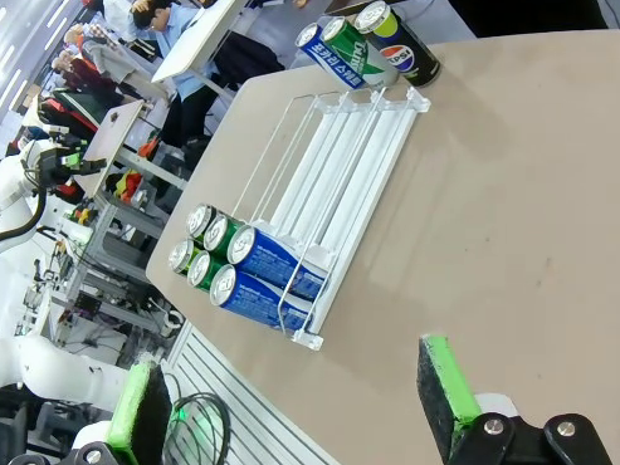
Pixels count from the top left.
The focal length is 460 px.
### Which of point (348, 84) and point (459, 355) is at the greater distance from the camera? Answer in a sentence.
Of point (348, 84) and point (459, 355), the one with the larger depth is point (348, 84).

### Which is further off, point (286, 127) or point (516, 45)? Answer in a sentence.
Of the pair point (286, 127) and point (516, 45), the one farther out is point (286, 127).

### which of point (371, 366) and point (141, 337) does the camera see from farther away
Answer in a sentence.
Of the pair point (371, 366) and point (141, 337), the one farther out is point (141, 337).

### What distance is point (425, 272) from the camera at? Answer in a sentence.
The distance from the camera to point (425, 272) is 50.7 centimetres.

